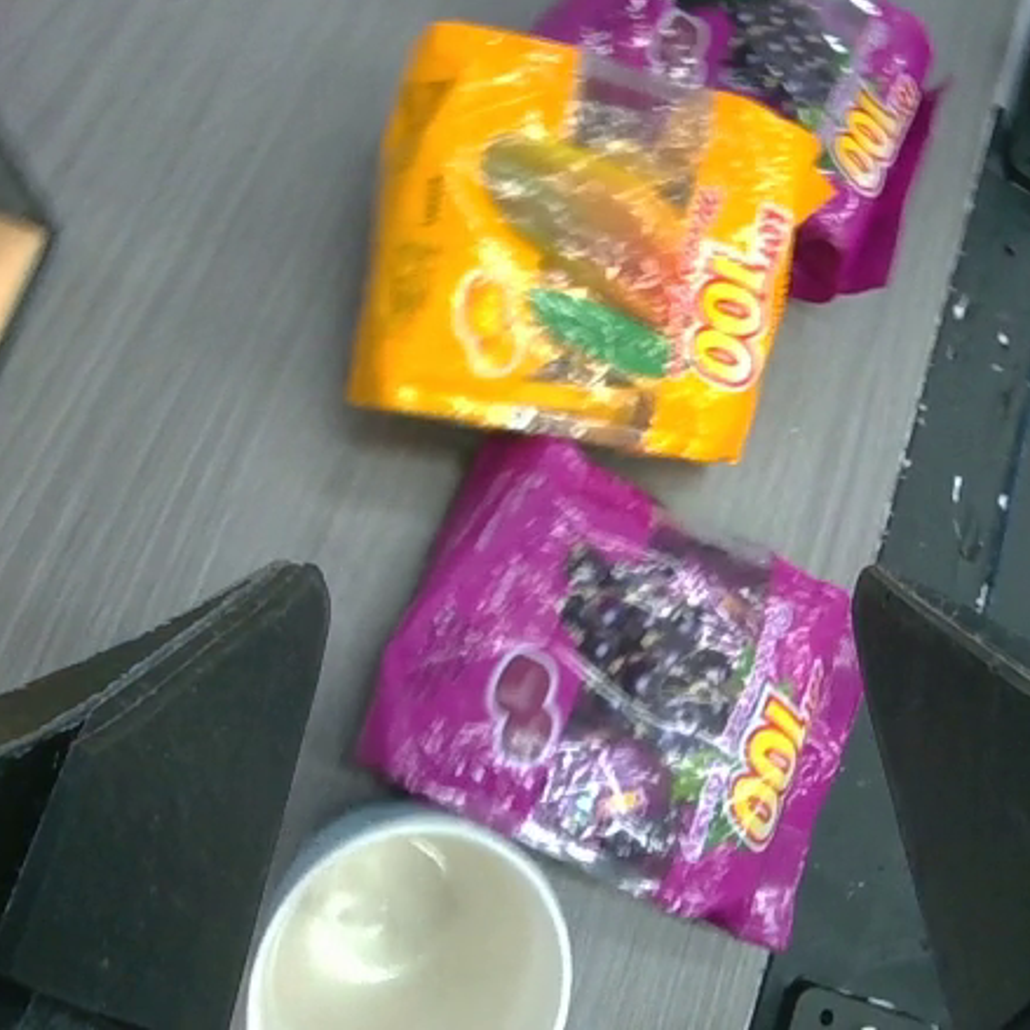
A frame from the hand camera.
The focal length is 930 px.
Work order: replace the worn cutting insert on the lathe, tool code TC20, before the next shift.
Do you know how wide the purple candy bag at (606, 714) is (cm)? 11.6
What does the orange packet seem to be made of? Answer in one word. Plastic
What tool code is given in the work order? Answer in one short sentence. The tool code is TC20.
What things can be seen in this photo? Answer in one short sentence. There are two purple candy bags, an orange candy bag, a white cup and two dark gripper fingers on or above a grey surface.
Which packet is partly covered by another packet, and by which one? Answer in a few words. A purple one, by the orange one
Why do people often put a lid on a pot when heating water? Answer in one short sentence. A lid keeps the heat in, so the water boils sooner.
